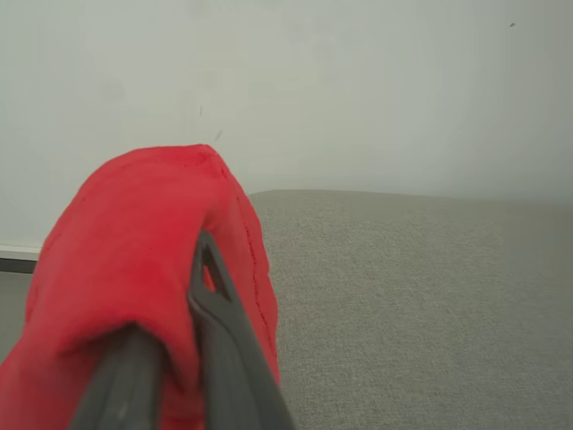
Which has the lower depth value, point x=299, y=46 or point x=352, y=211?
It looks like point x=352, y=211 is nearer.
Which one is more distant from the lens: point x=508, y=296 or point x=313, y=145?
It's point x=313, y=145.
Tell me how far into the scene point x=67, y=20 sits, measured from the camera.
0.483 m from the camera.
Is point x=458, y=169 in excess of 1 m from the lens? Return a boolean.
false
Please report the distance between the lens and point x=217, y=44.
The camera is 0.535 m from point x=217, y=44.
